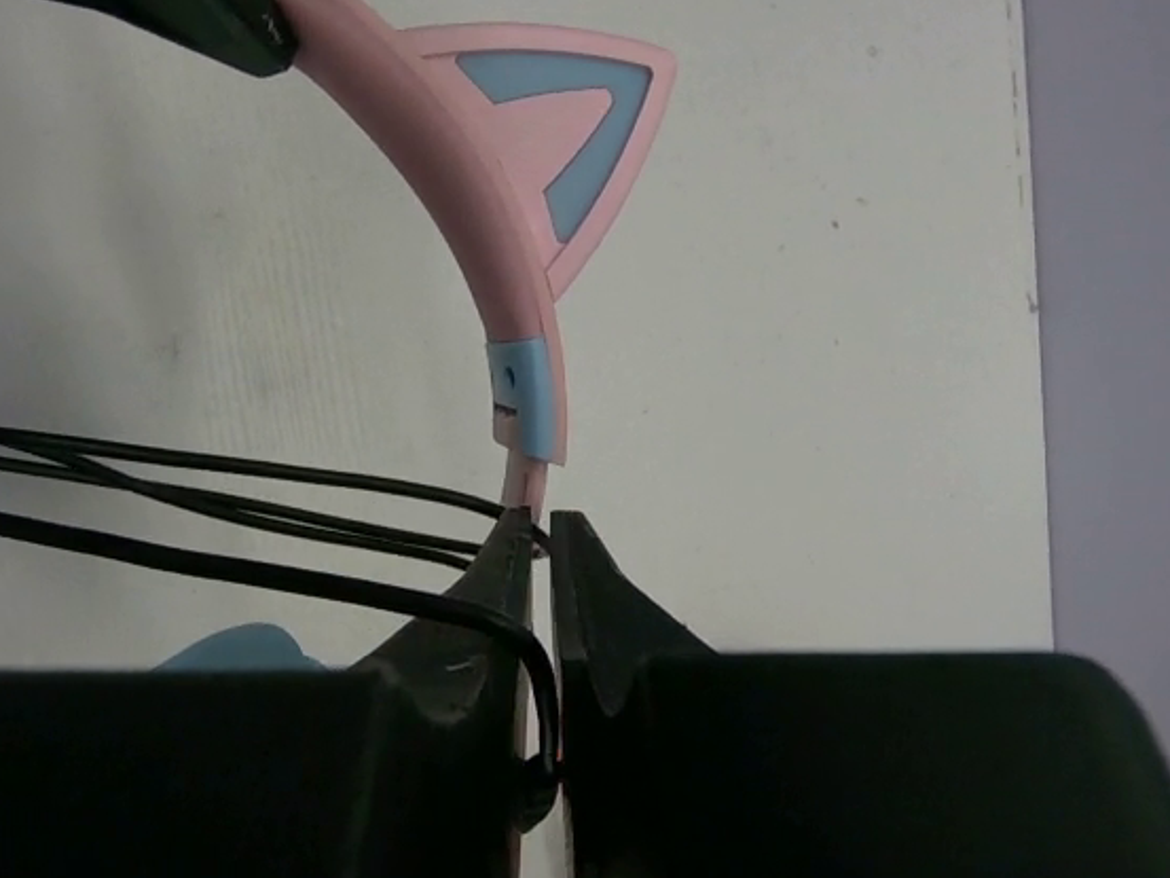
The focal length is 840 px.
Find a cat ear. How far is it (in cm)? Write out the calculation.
Pixel: (570, 100)
Endpoints: (499, 154), (669, 56)
Span in the image = sqrt((669 - 499)^2 + (154 - 56)^2) = 196 px
True span: about 3.7 cm
Depth = focal length * true span / span in the image = 840 * 3.7 / 196 = 15.9 cm
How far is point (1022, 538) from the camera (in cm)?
63.4
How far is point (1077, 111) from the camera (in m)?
0.563
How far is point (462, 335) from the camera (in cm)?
38.1
